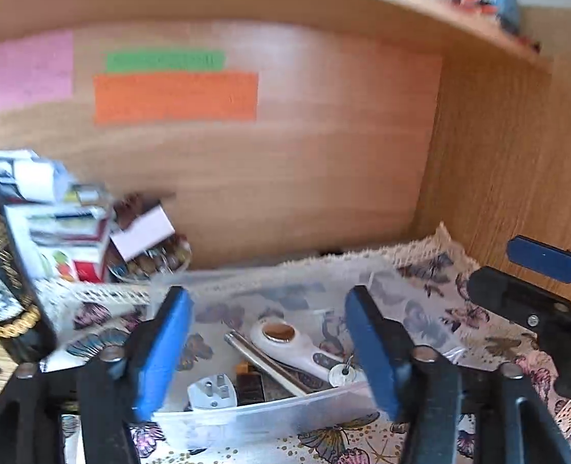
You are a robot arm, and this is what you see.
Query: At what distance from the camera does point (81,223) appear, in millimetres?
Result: 265 millimetres
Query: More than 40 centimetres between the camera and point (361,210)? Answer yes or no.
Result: yes
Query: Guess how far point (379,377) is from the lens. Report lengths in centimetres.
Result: 7.9 centimetres
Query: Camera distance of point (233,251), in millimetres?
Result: 467 millimetres
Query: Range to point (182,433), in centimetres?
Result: 18.2 centimetres
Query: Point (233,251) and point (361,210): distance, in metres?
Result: 0.221 metres
